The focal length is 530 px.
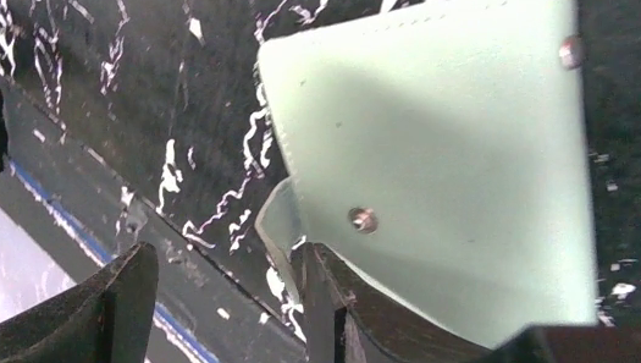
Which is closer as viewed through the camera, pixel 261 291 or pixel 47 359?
pixel 47 359

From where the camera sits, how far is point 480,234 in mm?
134

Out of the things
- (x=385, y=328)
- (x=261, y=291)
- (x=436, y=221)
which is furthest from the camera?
(x=261, y=291)

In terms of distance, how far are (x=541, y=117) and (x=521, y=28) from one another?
0.02 metres

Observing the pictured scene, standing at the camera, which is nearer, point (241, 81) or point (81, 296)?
point (81, 296)

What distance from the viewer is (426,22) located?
119 mm

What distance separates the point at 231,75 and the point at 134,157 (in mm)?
82

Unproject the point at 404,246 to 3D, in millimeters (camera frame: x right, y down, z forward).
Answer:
(22, 17, 146)

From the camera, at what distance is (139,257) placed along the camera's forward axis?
122 millimetres

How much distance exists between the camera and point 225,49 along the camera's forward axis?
0.577 feet

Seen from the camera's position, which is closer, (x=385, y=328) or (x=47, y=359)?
(x=47, y=359)

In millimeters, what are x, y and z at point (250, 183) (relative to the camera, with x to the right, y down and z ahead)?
(-26, 1, 196)

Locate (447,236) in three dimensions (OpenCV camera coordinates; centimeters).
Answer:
(3.1, 1.4, 13.8)

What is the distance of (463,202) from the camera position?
132 mm

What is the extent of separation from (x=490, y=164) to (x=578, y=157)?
18mm

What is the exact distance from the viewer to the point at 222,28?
0.566ft

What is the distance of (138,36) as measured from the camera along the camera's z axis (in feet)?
0.65

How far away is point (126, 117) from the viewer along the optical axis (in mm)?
226

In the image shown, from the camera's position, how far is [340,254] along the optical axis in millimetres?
160

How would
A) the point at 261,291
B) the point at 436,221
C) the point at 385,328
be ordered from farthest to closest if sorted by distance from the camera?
1. the point at 261,291
2. the point at 436,221
3. the point at 385,328

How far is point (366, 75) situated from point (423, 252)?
4.9 centimetres

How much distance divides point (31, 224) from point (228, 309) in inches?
7.34

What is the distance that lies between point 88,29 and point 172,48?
53 mm
